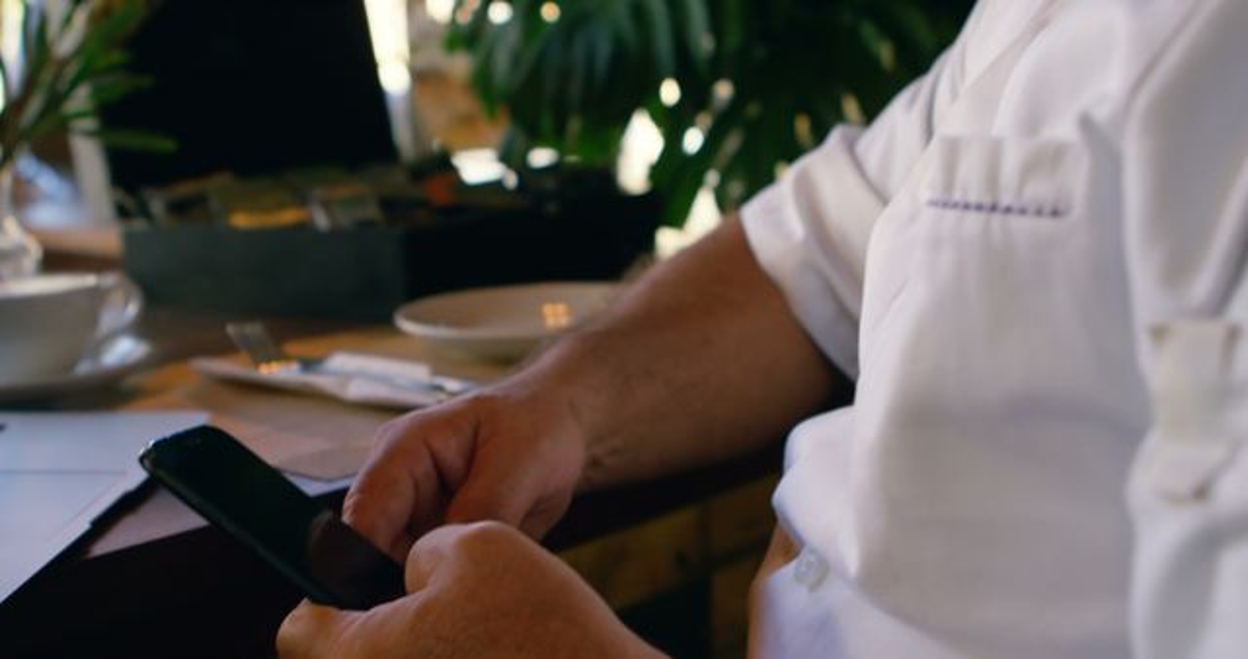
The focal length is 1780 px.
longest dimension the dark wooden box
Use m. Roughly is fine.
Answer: ~0.4 m.
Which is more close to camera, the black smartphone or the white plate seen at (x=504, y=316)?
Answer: The black smartphone.
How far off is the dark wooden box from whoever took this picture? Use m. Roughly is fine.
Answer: ~1.3 m.
